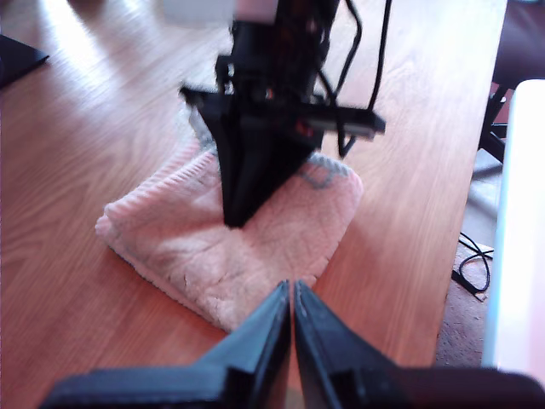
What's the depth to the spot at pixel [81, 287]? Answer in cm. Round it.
25
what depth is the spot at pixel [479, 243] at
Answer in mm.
1277
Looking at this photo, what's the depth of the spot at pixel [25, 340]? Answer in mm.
230
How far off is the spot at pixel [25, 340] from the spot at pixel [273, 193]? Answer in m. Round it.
0.18
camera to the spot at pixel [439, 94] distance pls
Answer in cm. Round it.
40
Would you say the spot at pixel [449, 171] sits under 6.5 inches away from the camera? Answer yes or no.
No
